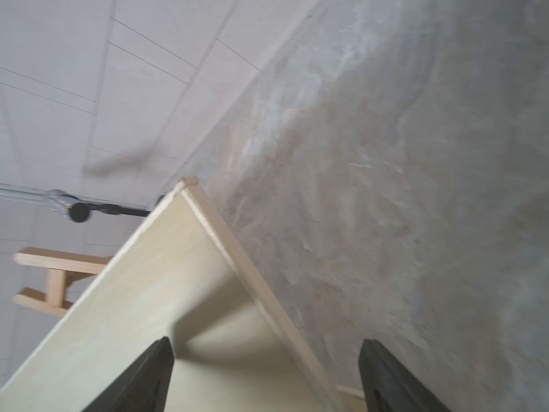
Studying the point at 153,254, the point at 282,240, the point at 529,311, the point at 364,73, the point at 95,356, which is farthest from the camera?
the point at 282,240

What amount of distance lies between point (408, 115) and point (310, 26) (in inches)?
7.56

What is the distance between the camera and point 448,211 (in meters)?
0.17

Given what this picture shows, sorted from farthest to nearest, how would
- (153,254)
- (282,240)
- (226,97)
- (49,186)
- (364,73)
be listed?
(49,186) → (226,97) → (282,240) → (364,73) → (153,254)

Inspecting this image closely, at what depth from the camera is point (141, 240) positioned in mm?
81

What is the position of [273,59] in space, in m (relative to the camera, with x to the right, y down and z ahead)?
(-0.003, -0.205, 0.358)

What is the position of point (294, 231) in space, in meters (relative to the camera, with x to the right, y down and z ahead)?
(0.022, 0.030, 0.275)

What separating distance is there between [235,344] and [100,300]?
0.206 feet

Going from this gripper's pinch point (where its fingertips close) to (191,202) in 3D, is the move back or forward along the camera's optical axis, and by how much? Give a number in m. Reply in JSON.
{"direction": "back", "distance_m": 0.021}

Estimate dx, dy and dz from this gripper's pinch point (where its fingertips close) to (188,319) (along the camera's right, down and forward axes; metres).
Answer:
(-0.028, -0.016, -0.011)

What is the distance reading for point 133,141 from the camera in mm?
536

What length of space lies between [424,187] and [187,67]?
14.69 inches

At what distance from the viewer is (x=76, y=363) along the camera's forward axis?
0.11m

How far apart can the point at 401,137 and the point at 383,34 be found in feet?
0.33

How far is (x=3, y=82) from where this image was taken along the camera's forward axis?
37.8cm

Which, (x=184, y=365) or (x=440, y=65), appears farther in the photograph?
(x=440, y=65)

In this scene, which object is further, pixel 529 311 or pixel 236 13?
pixel 236 13

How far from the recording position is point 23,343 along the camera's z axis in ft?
2.19

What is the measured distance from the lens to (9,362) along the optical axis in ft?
2.11

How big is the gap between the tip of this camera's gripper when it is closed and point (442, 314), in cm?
13.9

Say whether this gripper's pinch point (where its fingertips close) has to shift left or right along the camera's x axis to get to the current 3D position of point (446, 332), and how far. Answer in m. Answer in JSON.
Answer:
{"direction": "right", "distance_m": 0.120}

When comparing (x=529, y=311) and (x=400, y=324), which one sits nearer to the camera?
(x=529, y=311)

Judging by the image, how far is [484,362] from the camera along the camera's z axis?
0.14 m

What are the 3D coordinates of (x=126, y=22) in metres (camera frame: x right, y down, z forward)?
(-0.201, -0.230, 0.312)

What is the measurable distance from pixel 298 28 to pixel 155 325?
0.37 meters

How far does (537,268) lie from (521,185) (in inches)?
1.78

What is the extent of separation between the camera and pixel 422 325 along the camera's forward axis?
169 mm
